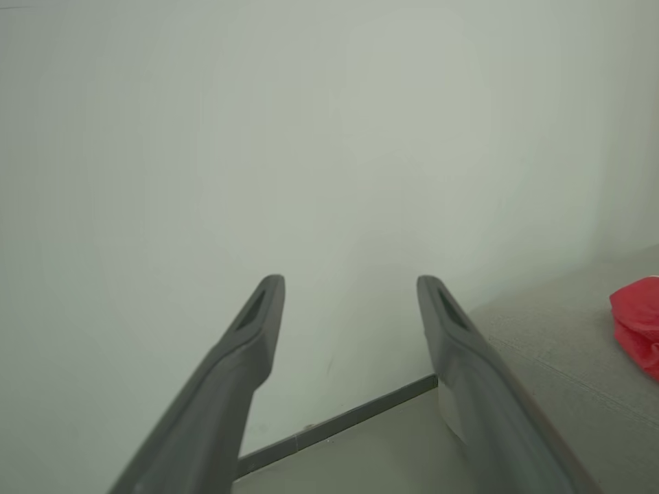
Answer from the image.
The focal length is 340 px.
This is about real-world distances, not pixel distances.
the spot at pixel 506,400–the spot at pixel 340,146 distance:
66.5 cm
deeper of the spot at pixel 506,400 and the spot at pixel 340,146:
the spot at pixel 340,146
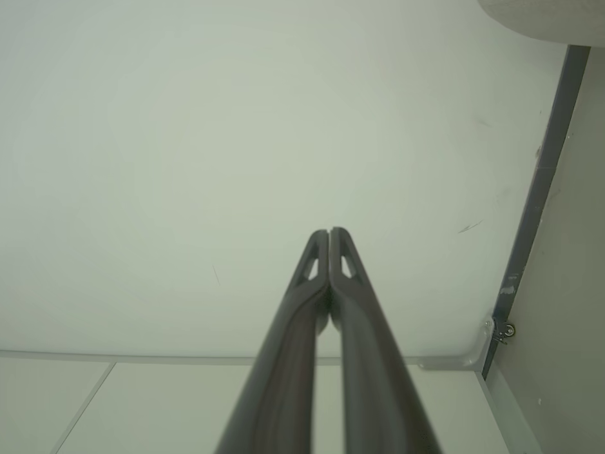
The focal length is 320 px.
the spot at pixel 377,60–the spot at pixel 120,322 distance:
107.5 cm
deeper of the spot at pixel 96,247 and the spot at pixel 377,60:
the spot at pixel 96,247
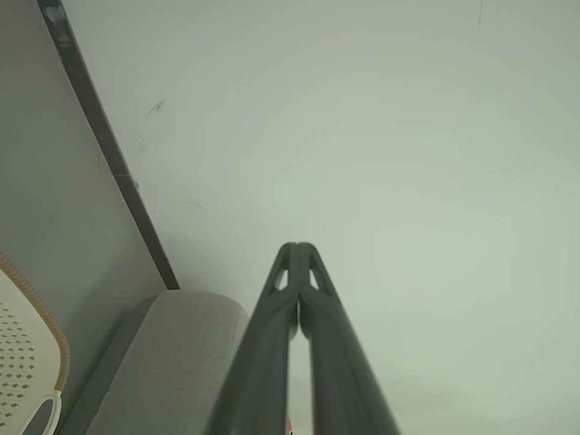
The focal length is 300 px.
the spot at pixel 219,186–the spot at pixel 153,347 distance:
43.0 cm
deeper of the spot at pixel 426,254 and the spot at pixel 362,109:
the spot at pixel 426,254
